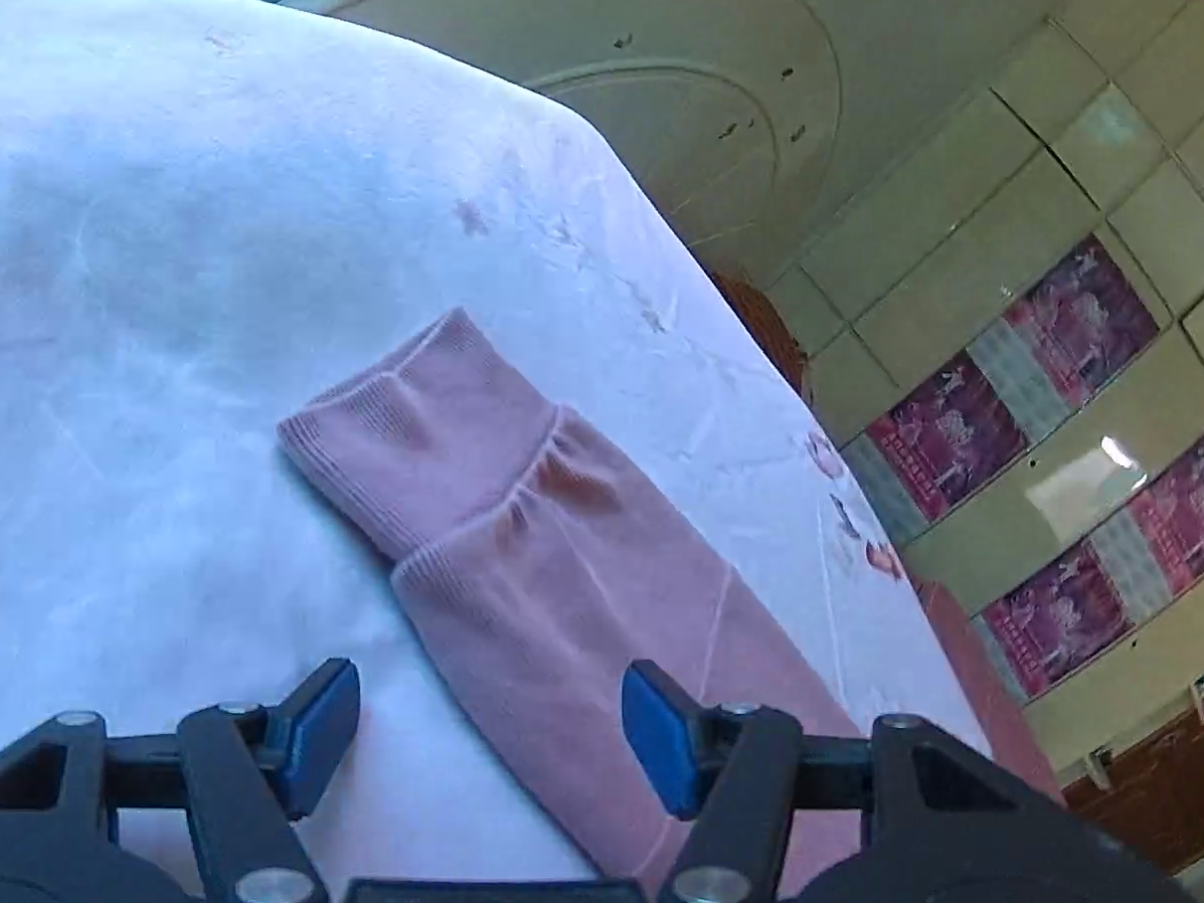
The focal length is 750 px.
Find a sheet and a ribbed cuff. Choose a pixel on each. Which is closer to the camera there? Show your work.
Sheet: pixel (54, 228), depth: about 14.6 cm
Ribbed cuff: pixel (418, 444), depth: about 20.8 cm
Comparison: 14.6 < 20.8
Closer: sheet
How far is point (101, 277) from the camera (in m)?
0.153
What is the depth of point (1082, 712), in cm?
187.1
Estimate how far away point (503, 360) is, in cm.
25.9
